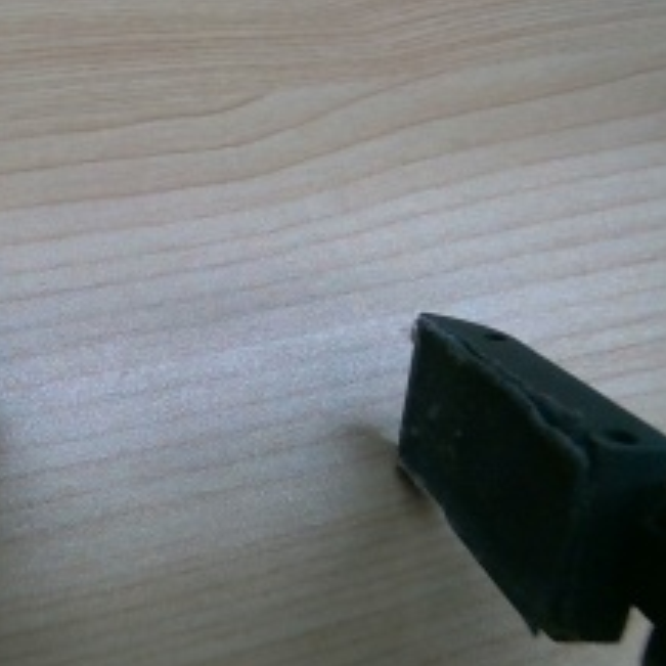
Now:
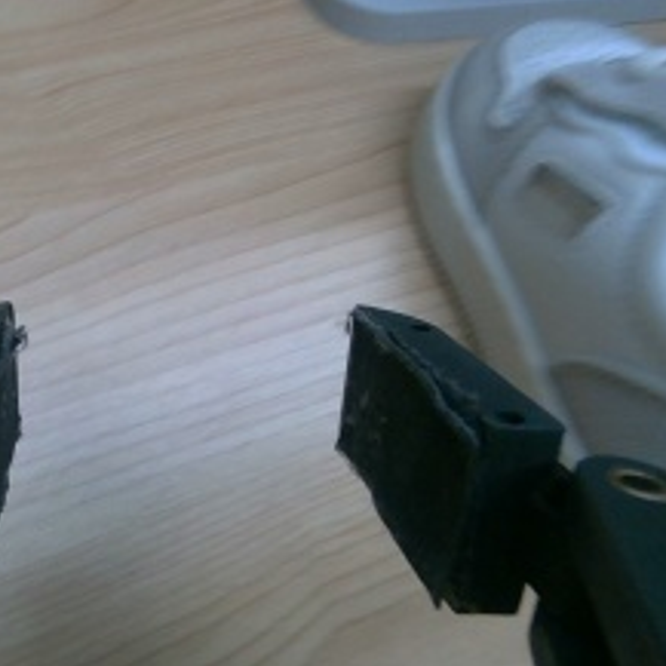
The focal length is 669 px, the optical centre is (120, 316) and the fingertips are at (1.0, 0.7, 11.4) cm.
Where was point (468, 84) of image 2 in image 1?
out of view
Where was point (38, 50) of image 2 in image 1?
out of view
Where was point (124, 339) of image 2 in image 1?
[400, 252]
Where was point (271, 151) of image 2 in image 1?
[580, 39]
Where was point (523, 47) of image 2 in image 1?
out of view
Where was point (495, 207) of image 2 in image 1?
out of view
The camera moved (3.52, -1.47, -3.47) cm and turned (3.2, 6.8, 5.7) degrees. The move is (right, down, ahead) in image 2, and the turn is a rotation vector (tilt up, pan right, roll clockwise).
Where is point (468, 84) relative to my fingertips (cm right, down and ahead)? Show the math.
Same point in image 1: out of view, so can't triangulate
Estimated depth ≈ 18.0 cm
Right of the camera = (x - centre x) · depth / focal length = (468 - 120) · 18.0 / 669 = 9.4 cm
Down from the camera = (y - centre y) · depth / focal length = (84 - 316) · 18.0 / 669 = -6.2 cm
Offset = (right, down, depth) - fingertips = (9.4, -6.2, 18.0) - (1.0, 0.7, 11.4) = (8.4, -6.9, 6.6) cm
Is that point where the fingertips would close? no
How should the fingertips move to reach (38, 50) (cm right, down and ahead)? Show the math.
Same point in image 1: out of view, so can't triangulate
Estimated depth ≈ 22.3 cm
Right of the camera = (x - centre x) · depth / focal length = (38 - 120) · 22.3 / 669 = -2.7 cm
Down from the camera = (y - centre y) · depth / focal length = (50 - 316) · 22.3 / 669 = -8.9 cm
Offset = (right, down, depth) - fingertips = (-2.7, -8.9, 22.3) - (1.0, 0.7, 11.4) = (-3.7, -9.6, 10.9) cm
Is that point where the fingertips would close? no
